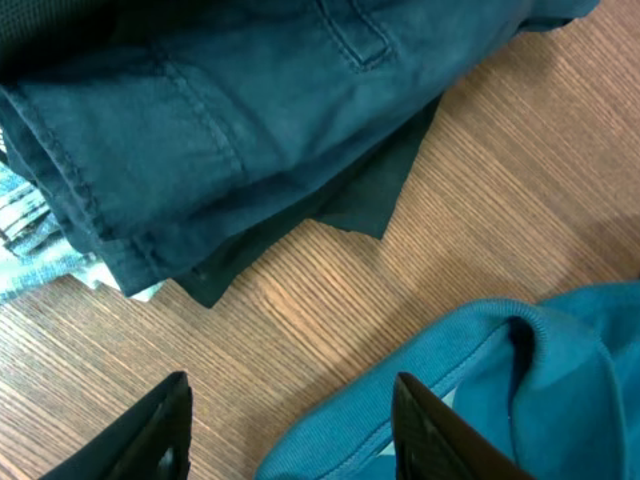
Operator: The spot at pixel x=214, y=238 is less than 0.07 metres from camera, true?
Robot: No.
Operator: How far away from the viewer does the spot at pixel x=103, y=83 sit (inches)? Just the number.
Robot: 4.0
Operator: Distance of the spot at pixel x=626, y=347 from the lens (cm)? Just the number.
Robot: 22.9
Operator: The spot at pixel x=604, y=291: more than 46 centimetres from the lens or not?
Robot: No.
